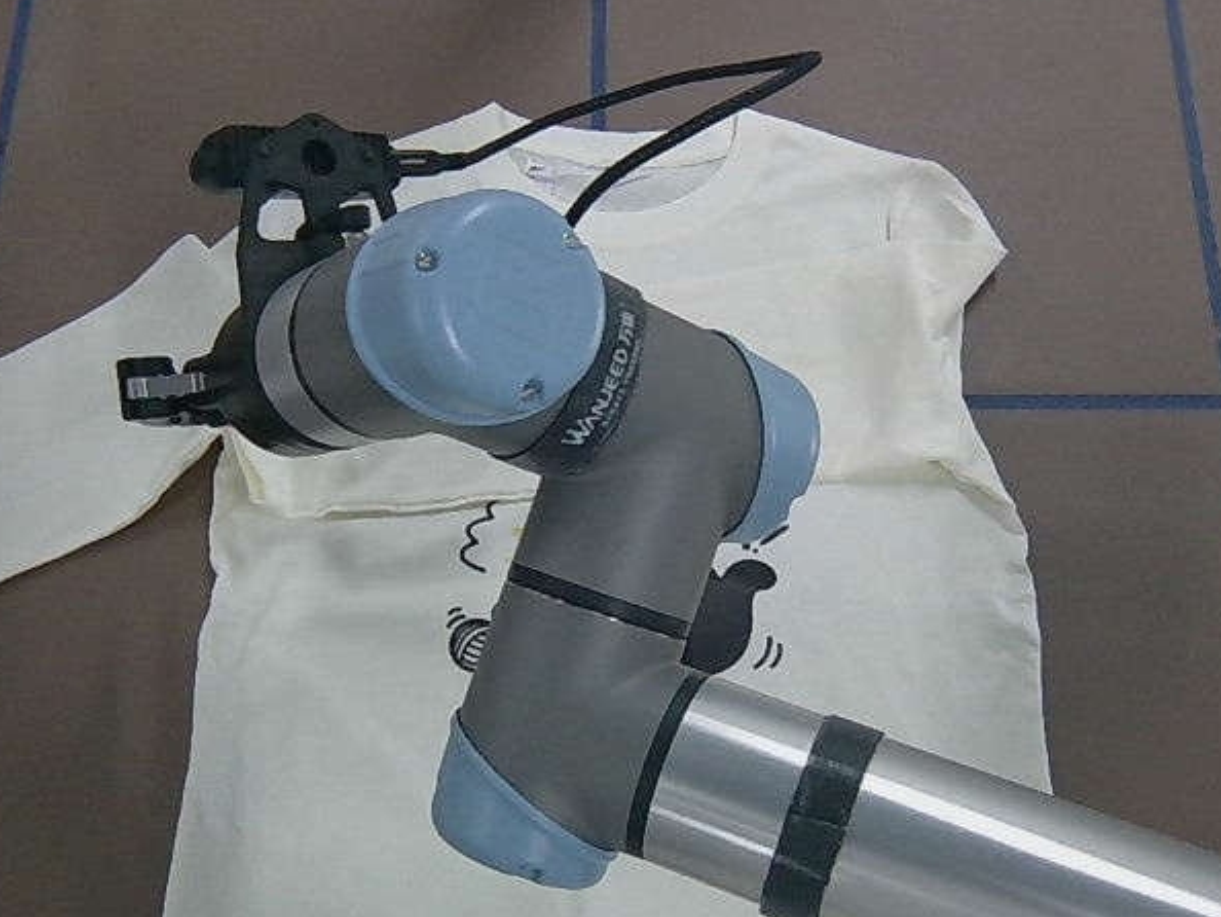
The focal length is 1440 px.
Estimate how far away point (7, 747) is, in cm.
81.9
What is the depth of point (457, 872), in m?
0.793
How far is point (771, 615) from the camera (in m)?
0.845
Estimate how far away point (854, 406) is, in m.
0.886
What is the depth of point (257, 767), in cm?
81.5
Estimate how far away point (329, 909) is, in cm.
78.6
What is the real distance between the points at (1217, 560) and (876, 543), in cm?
20.5
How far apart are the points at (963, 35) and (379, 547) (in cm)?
54.5
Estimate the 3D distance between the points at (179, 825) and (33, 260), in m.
0.393
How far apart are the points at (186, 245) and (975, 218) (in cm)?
50.8
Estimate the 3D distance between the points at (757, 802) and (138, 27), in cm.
77.0
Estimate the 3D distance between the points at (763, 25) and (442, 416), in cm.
63.2
